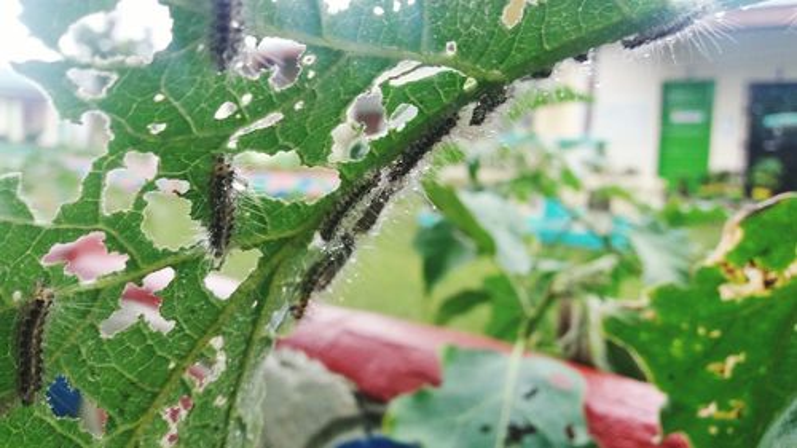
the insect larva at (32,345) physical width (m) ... 0.005
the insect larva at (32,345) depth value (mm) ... 348
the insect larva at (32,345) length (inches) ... 1.1
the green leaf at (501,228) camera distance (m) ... 0.680
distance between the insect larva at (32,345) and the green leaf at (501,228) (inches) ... 14.2
